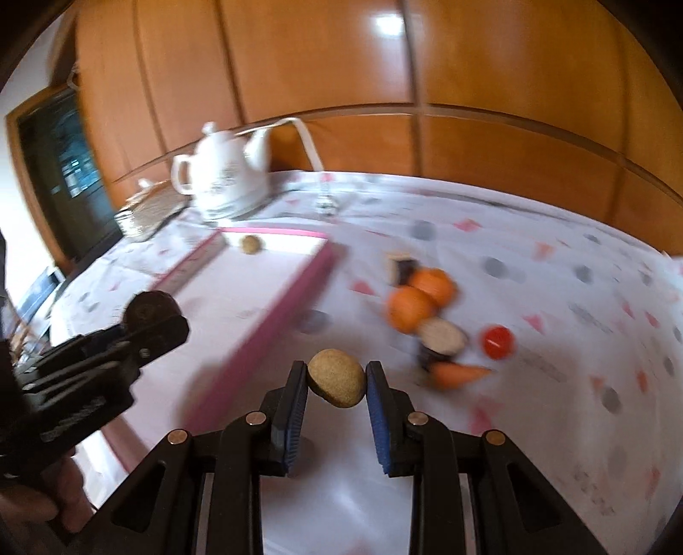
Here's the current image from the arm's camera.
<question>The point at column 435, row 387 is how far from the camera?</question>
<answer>17.6 cm.</answer>
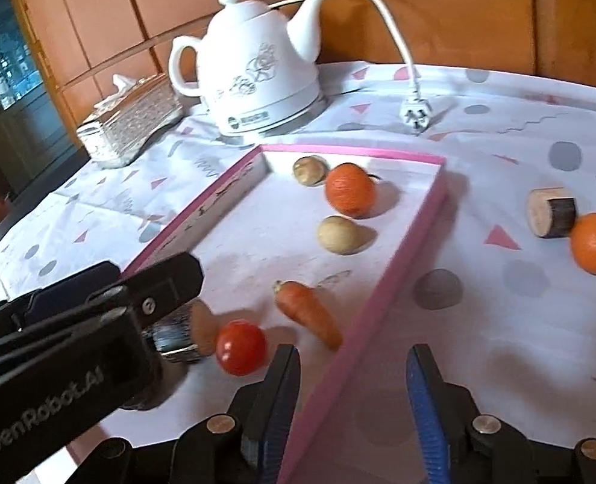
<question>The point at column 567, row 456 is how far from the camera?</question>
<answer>5.6 cm.</answer>
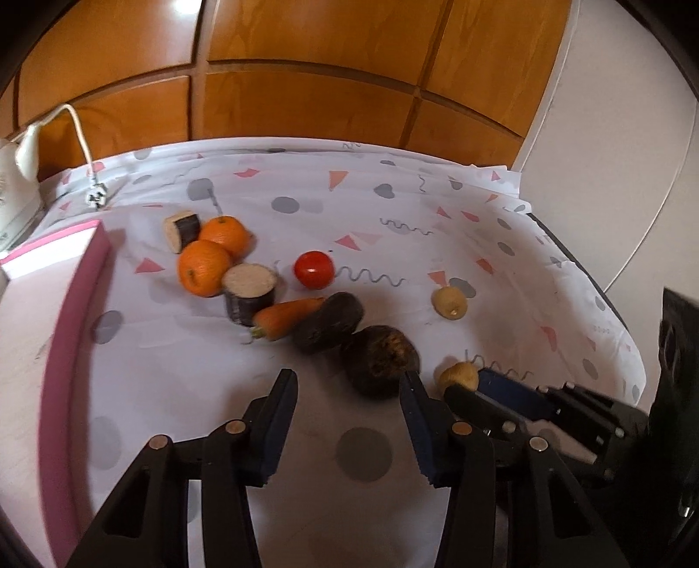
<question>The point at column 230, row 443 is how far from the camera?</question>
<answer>6.7 cm.</answer>
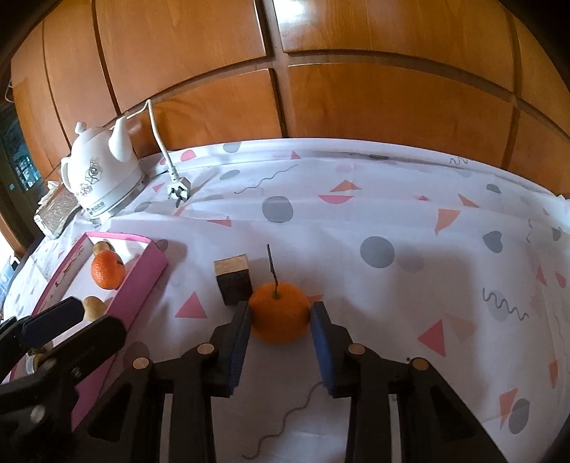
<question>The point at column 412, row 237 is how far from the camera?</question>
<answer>17.2 cm.</answer>
